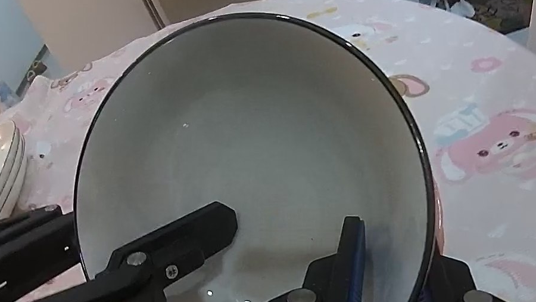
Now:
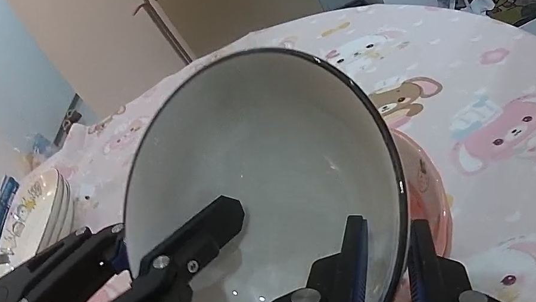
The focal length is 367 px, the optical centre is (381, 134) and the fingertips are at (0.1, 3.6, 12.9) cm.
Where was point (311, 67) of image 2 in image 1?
[317, 39]
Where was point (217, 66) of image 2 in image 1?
[202, 28]
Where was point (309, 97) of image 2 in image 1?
[307, 75]
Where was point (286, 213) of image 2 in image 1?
[269, 210]
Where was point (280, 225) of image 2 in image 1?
[262, 218]
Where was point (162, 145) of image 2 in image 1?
[127, 110]
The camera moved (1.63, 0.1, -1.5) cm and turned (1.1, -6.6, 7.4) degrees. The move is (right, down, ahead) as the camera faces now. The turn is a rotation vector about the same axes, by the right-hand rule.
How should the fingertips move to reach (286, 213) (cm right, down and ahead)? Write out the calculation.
Match in image 1: (269, 210)
Lens distortion: small
Without the rotation = (269, 210) rotated by (-1.1, 6.6, -7.4) degrees = (324, 226)
Disparity in x = 324 - 286 = 38 px
Pixels from centre = 324 - 381 = -57 px
Depth = (focal length * move right - pixels from centre * move ahead) / disparity = (367 * 1.63 - (-57) * (-1.5)) / 38 = (598.21 - 85.5) / 38 = 512.71 / 38 = 13.5 cm
Right of the camera = (x - centre x) * depth / focal length = (286 - 381) * 13.5 / 367 = -3.5 cm
Down from the camera = (y - centre y) * depth / focal length = (213 - 134) * 13.5 / 367 = 2.9 cm
From the fingertips = (right, down, depth) - fingertips = (-3.5, 2.9, 13.5) - (0.1, 3.6, 12.9) = (-3.6, -0.7, 0.6) cm
Would closing now pinch that exact spot? maybe
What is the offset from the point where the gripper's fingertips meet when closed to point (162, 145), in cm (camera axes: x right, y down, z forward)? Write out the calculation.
Match in image 1: (127, 110)
Lens distortion: too large to triangulate
Depth by eye: about 13.6 cm
Right of the camera: about -9.3 cm
Down from the camera: about 0.5 cm
From the fingertips = (right, down, depth) - fingertips = (-9.3, 0.5, 13.6) - (0.1, 3.6, 12.9) = (-9.4, -3.1, 0.7) cm
Would closing now pinch that exact spot? no
